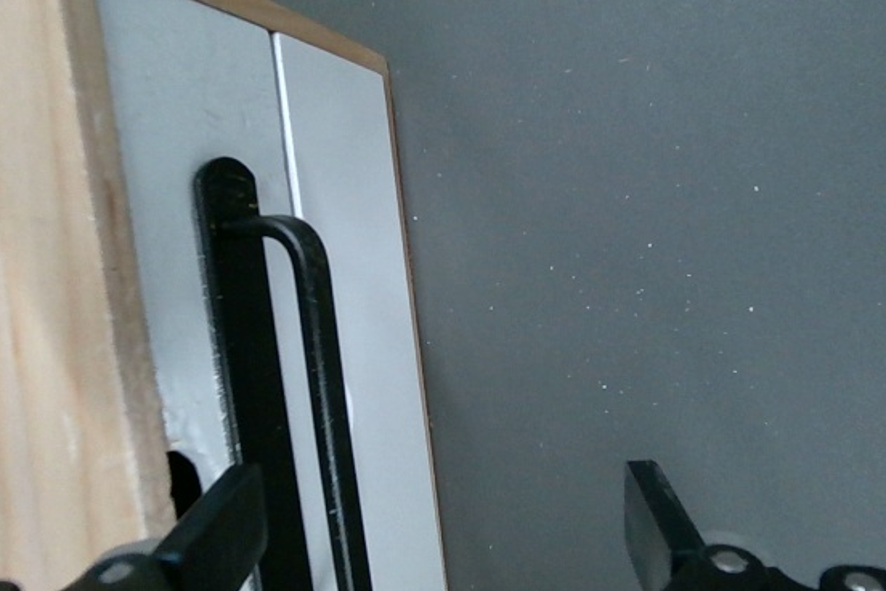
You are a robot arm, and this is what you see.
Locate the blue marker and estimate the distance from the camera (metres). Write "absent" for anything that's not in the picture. absent
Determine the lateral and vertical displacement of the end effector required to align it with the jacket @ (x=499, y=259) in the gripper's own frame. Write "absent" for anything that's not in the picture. absent
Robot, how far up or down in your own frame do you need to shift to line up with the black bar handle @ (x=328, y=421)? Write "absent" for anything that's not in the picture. Up by 0.009 m.
